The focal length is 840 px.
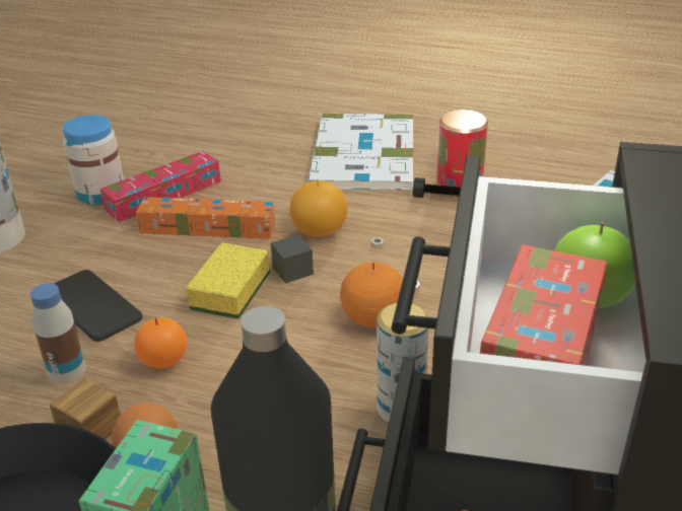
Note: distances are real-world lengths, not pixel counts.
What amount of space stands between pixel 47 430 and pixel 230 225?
43.5 cm

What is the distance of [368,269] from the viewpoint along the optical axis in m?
1.017

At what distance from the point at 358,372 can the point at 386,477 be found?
27.6 centimetres

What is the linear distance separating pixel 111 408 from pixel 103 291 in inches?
9.93

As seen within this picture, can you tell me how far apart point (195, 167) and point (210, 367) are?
425 mm

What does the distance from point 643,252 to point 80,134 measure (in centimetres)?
91.3

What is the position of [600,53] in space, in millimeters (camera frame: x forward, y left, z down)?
(1773, -551, -430)

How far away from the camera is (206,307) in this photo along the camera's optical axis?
107.1cm

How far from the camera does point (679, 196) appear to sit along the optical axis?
607mm

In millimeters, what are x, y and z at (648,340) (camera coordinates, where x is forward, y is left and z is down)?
(480, -177, 49)

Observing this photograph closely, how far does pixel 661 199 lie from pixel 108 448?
567 millimetres

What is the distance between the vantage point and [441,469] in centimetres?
83.8

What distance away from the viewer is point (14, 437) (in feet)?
2.825

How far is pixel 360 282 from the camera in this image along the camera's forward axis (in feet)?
3.299

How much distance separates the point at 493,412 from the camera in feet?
1.752

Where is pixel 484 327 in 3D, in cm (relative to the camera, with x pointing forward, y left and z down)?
(66.3, -11.4, 5.7)

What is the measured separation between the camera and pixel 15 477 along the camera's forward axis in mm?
860

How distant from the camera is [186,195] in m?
1.320
